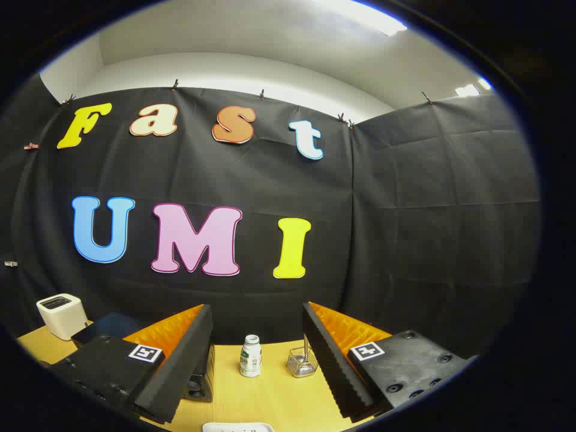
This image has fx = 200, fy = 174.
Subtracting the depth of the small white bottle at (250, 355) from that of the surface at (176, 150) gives 31.7 cm.
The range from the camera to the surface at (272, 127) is 89.9 cm.
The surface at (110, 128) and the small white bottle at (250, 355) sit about 117.3 cm from each other.
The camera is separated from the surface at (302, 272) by 88.4 cm.
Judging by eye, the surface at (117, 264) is 53.8 cm from the camera.
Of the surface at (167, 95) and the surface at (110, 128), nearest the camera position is the surface at (110, 128).
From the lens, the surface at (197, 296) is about 67.0 cm away.
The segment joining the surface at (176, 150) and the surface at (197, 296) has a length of 70.9 cm.
